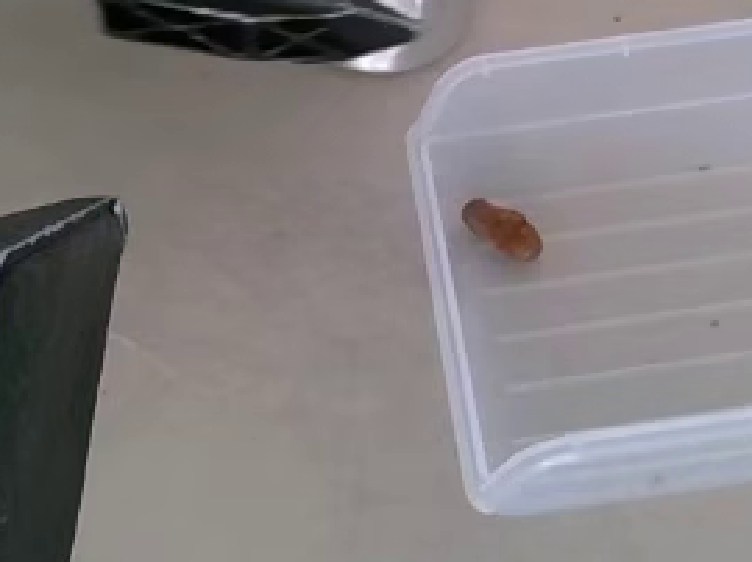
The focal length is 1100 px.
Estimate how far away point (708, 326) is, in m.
0.258
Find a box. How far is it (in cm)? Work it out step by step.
Position in the image: (650, 360)
Endpoints: (652, 34), (718, 485)
Span in the image = sqrt((718 - 652)^2 + (485 - 34)^2) = 456 px
True span: about 10.5 cm
Distance = focal length * true span / span in the image = 1100 * 10.5 / 456 = 25.3 cm
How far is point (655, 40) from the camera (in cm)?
26.8
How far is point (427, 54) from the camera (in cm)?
31.5
